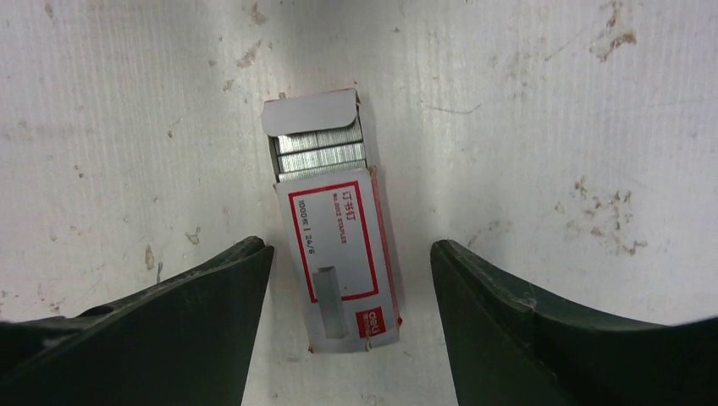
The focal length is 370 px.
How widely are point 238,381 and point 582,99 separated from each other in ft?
0.52

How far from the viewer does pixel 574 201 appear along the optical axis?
5.70 inches

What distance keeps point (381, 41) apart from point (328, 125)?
42 mm

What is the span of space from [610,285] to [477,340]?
9.1cm

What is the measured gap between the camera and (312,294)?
14.0cm

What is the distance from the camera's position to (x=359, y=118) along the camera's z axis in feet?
0.47

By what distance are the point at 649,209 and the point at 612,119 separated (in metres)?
0.04

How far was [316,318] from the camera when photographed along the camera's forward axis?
14.1cm

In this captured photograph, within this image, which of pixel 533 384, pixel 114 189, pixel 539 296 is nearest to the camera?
pixel 533 384

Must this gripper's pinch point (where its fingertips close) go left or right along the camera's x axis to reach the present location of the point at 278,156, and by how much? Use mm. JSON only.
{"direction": "left", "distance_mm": 27}

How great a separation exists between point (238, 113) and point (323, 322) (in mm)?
90

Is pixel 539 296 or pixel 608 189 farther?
pixel 608 189

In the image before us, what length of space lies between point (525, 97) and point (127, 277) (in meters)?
0.19

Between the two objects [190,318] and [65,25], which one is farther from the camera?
[65,25]

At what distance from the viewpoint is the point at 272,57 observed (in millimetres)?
146

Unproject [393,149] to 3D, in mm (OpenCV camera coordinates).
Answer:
(15, -21, 148)

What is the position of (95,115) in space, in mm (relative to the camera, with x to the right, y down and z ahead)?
(-112, -37, 155)

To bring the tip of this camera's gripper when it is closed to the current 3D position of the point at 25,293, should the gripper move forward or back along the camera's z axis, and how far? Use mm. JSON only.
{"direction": "forward", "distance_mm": 21}

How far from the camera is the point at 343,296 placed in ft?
0.45

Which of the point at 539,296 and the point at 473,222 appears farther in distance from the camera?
the point at 473,222

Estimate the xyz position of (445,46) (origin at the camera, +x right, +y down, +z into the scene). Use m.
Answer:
(0.034, -0.060, 0.141)

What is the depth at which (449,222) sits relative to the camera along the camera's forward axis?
15.0cm

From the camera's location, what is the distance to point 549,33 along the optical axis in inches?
5.39

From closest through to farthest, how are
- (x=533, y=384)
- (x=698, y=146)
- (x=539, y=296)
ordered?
(x=533, y=384) < (x=539, y=296) < (x=698, y=146)

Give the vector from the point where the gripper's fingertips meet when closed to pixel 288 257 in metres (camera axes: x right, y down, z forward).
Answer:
(-0.026, 0.005, 0.008)

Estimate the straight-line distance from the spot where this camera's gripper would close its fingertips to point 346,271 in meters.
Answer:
0.02

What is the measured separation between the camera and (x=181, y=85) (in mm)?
151
